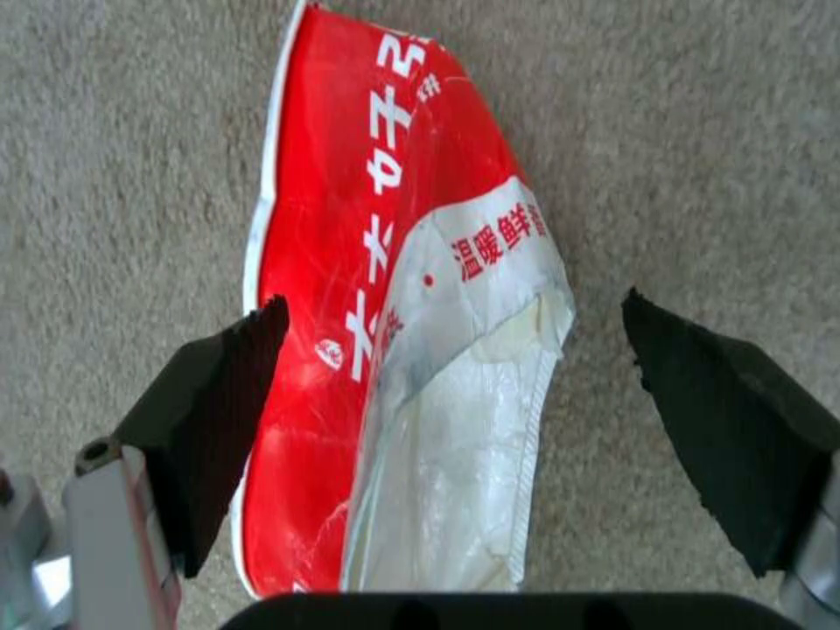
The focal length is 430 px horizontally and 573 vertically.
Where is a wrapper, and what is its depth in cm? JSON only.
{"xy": [395, 351], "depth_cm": 7.9}
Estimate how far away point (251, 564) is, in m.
0.156
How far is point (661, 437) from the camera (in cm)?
12.8
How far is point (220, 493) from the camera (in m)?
0.090
